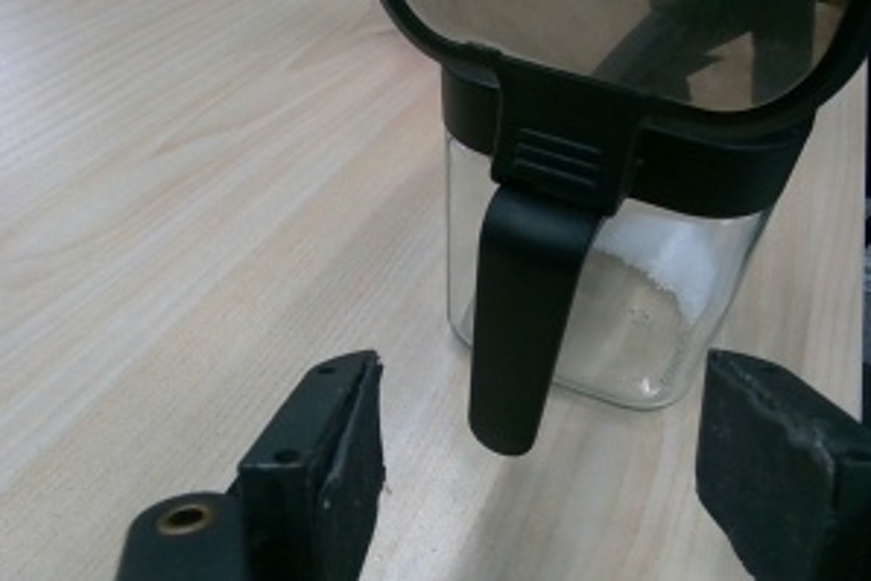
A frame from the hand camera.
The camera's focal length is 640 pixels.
- From the camera, how far is the black handle at (539, 229) (m)? Number only.
= 0.105
- How wide does the hand have to open to take the black handle at (539, 229) (m)? Number only.
= 0.016
